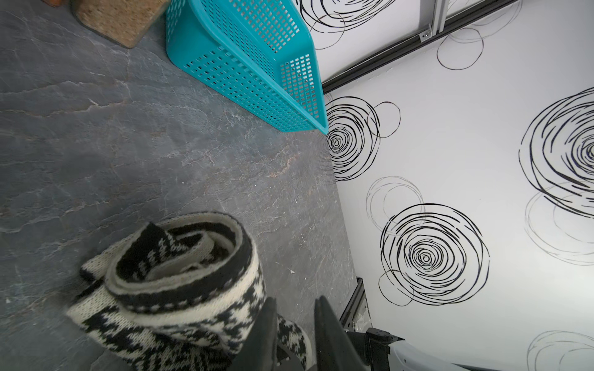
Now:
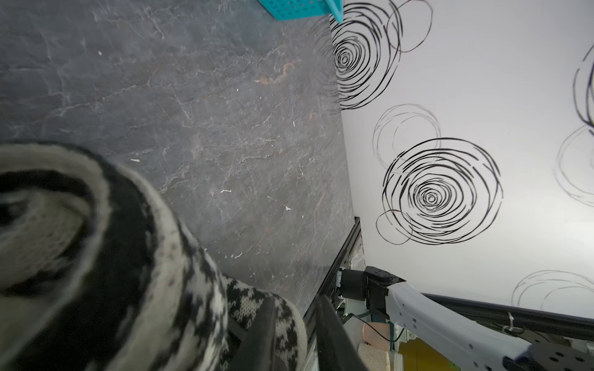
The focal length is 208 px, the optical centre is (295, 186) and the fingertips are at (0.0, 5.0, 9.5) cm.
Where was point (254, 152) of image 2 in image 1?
[266, 227]
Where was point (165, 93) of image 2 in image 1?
[213, 197]
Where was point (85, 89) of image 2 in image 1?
[174, 204]
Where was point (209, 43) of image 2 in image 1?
[239, 160]
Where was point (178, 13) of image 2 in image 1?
[222, 147]
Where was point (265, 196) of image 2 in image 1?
[274, 262]
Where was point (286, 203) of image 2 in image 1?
[290, 267]
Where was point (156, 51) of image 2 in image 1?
[209, 173]
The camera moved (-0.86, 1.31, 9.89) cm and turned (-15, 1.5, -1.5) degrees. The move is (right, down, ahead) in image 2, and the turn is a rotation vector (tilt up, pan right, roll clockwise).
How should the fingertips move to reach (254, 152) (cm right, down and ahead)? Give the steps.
Match in image 1: (266, 227)
Lens distortion: small, but non-square pixels can throw off triangulation
Depth by eye ≈ 28.3 cm
Right of the camera ≈ -5.6 cm
Down from the camera ≈ -4.4 cm
Offset = (right, down, depth) − fingertips = (-5.6, -4.4, 28.3) − (0.0, 5.0, 9.5) = (-5.6, -9.4, 18.8) cm
Between the fingers? no
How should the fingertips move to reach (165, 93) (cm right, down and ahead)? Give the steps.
Match in image 1: (213, 197)
Lens distortion: small, but non-square pixels can throw off triangulation
Depth by eye ≈ 18.2 cm
Right of the camera ≈ -11.4 cm
Down from the camera ≈ -7.7 cm
Offset = (right, down, depth) − fingertips = (-11.4, -7.7, 18.2) − (0.0, 5.0, 9.5) = (-11.4, -12.7, 8.7) cm
Between the fingers? no
